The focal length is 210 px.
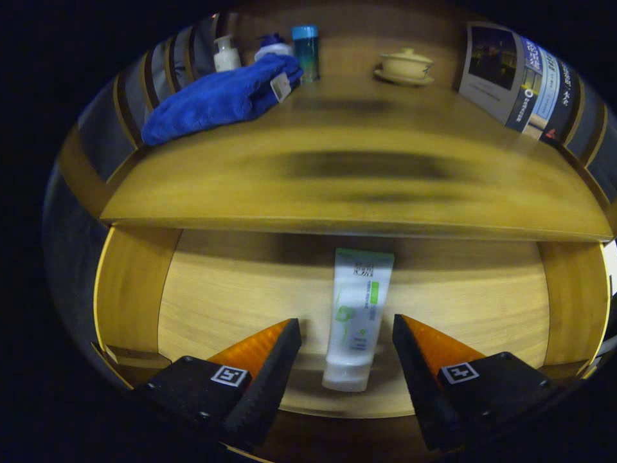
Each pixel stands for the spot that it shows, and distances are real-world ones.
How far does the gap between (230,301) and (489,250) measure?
26.0cm

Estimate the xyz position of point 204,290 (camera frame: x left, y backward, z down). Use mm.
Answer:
(112, -192, 67)

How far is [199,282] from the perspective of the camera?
7.76 inches

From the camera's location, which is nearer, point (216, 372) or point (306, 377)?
point (216, 372)

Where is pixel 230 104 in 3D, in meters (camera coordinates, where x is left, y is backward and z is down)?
(0.088, -0.166, -0.146)

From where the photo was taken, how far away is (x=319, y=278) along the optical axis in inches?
7.19

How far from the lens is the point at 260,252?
7.96 inches

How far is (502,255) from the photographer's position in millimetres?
141

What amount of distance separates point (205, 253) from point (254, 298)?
8.2 centimetres

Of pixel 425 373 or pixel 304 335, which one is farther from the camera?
pixel 304 335

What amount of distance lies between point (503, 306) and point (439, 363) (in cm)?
12.9

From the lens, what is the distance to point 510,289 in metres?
0.123

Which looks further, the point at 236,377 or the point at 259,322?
the point at 259,322

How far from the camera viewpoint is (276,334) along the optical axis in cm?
12.4

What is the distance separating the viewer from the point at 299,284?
183mm

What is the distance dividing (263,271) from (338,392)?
14.4cm

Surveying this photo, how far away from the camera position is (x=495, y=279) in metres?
0.134

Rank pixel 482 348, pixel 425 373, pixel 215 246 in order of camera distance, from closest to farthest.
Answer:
1. pixel 425 373
2. pixel 482 348
3. pixel 215 246

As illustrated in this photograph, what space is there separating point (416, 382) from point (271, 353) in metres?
0.080

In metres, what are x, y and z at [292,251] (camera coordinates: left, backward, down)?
(0.015, -0.198, 0.021)

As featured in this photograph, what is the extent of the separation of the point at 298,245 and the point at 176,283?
0.508ft

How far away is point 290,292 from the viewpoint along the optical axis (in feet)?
0.591

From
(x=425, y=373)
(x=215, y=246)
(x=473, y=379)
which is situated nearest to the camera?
(x=473, y=379)
